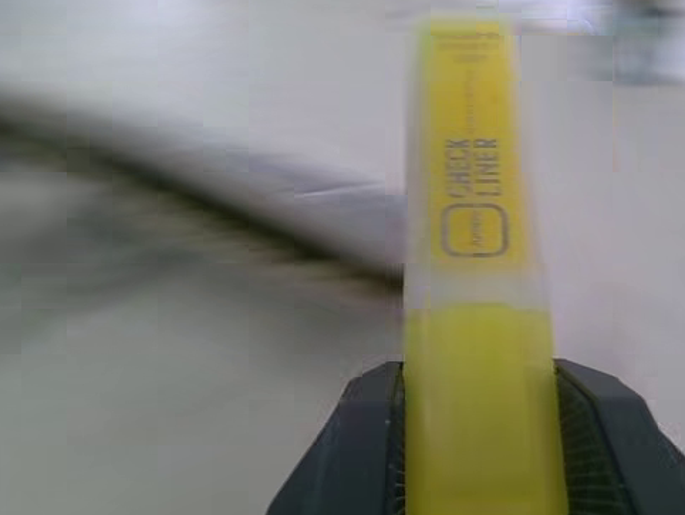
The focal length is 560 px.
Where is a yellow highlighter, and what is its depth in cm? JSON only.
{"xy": [482, 430], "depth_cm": 8.6}
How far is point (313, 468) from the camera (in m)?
0.067
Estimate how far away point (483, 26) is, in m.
0.132
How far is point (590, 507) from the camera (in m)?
0.072
